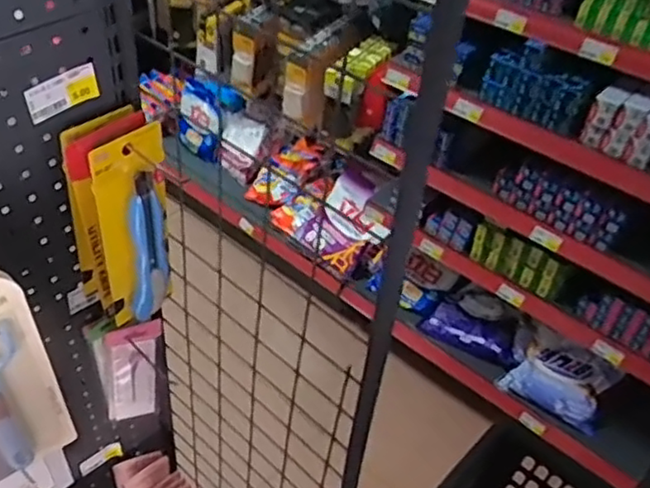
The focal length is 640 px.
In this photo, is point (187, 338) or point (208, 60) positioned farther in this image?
point (208, 60)

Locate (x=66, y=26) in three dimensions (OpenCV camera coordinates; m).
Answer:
(-0.195, -0.163, 0.475)

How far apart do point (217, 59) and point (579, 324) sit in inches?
54.24

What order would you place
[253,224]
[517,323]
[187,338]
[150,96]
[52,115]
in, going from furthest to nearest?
1. [150,96]
2. [253,224]
3. [517,323]
4. [187,338]
5. [52,115]

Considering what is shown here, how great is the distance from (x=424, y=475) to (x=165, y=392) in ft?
3.319

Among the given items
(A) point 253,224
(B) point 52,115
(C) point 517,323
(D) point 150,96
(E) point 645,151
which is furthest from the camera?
(D) point 150,96

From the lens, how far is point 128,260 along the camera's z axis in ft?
1.832

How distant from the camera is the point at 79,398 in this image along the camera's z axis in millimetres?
722

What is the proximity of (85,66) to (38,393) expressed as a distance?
0.847 feet

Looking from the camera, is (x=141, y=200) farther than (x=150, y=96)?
No

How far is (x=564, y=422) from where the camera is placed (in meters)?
1.640

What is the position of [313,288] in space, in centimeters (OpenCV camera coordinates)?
(-4.1, 14.2, 204.2)

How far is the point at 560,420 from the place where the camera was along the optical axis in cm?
164.3

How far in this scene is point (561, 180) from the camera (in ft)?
4.479

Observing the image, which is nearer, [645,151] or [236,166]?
[645,151]

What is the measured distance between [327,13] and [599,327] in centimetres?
116.1

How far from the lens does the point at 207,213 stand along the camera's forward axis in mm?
2168

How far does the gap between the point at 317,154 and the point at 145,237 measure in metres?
1.693

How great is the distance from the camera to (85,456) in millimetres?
779

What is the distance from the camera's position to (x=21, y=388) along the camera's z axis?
44.5 centimetres

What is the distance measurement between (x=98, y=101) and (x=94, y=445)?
0.475 m

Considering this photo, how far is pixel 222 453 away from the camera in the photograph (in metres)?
0.824

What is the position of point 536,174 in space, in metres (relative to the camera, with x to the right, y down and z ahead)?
(0.426, -0.138, 1.403)
